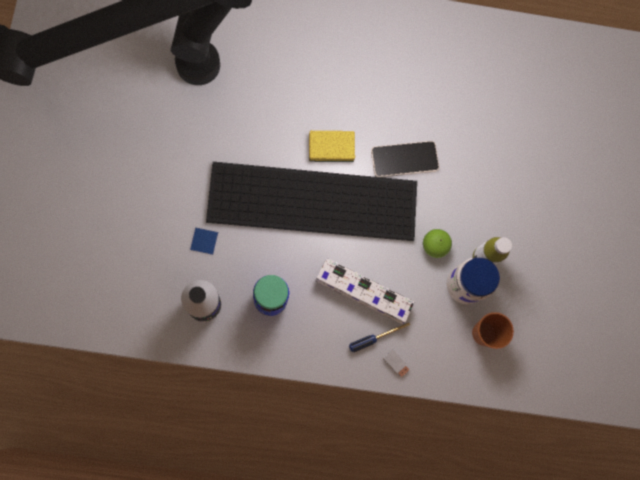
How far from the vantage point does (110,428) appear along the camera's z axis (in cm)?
206.6

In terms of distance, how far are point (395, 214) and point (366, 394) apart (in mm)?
780

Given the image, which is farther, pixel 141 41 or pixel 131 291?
pixel 141 41

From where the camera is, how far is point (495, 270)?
1.433 metres

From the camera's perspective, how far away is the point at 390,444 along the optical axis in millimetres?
2113

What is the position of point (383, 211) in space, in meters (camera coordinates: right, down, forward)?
(0.133, -0.060, 1.539)

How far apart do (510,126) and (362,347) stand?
588 millimetres

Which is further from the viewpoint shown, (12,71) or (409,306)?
(409,306)

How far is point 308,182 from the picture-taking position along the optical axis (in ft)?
5.063

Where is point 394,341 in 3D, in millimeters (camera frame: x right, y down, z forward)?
(152, 207, 1503)

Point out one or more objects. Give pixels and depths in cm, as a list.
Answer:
- jar (473, 280): 142.5 cm
- bottle (494, 249): 143.6 cm

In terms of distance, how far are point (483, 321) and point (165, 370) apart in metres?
1.005

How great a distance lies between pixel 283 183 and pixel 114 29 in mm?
455

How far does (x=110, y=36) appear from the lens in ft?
4.226

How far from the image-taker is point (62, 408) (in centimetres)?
206.7

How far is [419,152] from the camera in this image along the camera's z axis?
1581mm

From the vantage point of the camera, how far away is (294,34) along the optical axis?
1624 millimetres

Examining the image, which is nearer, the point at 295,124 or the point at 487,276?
the point at 487,276
